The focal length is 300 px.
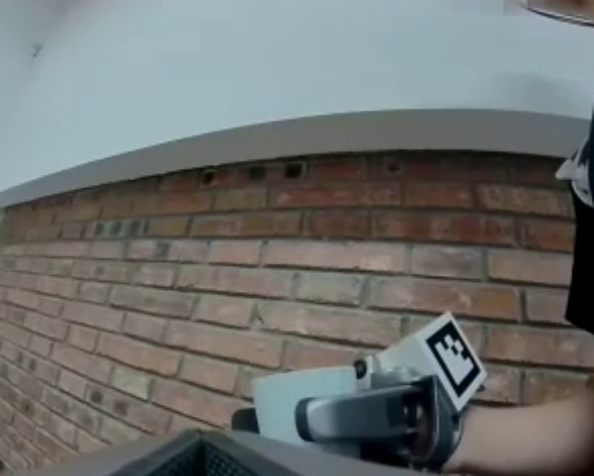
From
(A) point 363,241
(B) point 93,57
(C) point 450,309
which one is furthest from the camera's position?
(B) point 93,57

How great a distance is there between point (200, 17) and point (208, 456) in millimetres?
911

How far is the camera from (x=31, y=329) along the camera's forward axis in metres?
0.59

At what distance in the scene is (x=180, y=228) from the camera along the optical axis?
0.61 meters

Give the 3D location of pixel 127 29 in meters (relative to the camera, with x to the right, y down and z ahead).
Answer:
(-0.484, -0.702, 0.805)

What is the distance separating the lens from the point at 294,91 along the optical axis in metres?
0.50

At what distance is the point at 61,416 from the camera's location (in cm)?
47.5

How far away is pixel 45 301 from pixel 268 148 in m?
0.70

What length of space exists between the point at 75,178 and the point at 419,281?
0.79 m

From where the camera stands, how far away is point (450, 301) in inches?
18.00

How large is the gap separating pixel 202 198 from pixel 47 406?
0.64 m

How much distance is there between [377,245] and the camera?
0.51 m

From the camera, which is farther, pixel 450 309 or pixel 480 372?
pixel 450 309

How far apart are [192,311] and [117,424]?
0.29m

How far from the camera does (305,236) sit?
21.26 inches

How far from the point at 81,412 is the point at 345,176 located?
0.73 meters

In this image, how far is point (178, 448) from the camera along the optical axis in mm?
76

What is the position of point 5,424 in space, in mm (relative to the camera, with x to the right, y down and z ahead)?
(-786, 511, 482)

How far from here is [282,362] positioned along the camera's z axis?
0.47 m

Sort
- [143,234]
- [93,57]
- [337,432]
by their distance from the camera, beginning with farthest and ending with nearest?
1. [93,57]
2. [143,234]
3. [337,432]

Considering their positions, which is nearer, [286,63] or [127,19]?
[286,63]

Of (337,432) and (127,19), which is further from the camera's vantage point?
(127,19)

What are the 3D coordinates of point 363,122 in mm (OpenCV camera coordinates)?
(105, -177, 480)
